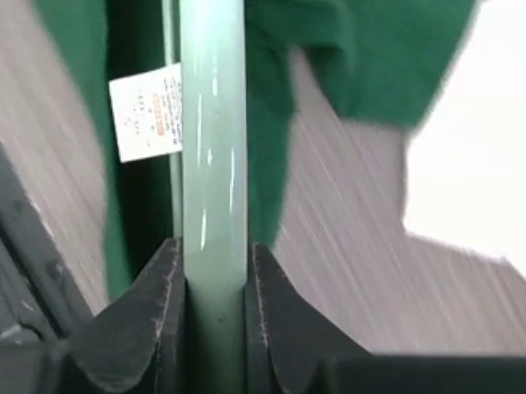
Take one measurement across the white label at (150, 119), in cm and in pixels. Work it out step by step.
Real size ≈ 2.3 cm
Edge pixels: (144, 73), (156, 155)
Size in pixels = √((156 − 144)² + (155 − 73)²) = 83 px
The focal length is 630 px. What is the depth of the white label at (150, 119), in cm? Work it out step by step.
Depth = focal length × real size ÷ size in pixels = 630 × 2.3 ÷ 83 = 17.5 cm
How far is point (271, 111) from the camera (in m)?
0.470
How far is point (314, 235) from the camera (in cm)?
48.1
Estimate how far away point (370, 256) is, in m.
0.489
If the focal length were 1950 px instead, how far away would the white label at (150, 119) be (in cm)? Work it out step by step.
Depth = focal length × real size ÷ size in pixels = 1950 × 2.3 ÷ 83 = 54.0 cm
